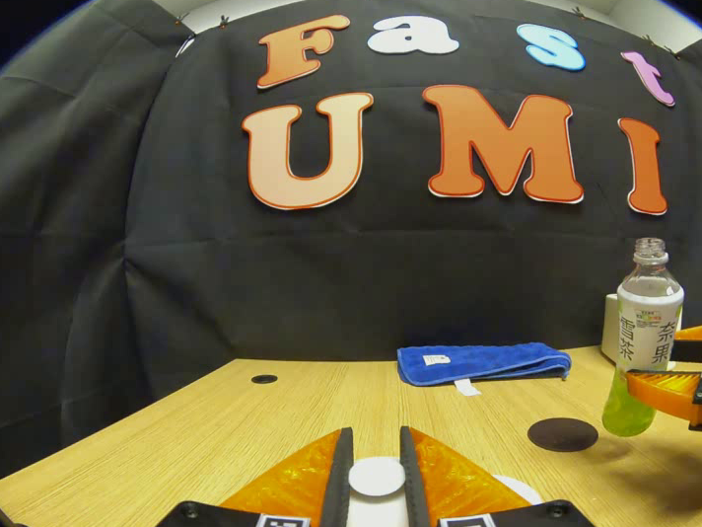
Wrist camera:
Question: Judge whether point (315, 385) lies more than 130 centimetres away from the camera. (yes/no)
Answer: no

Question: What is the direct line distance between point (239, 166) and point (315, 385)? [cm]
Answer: 58.2 centimetres

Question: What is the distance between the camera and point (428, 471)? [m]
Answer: 0.090 metres

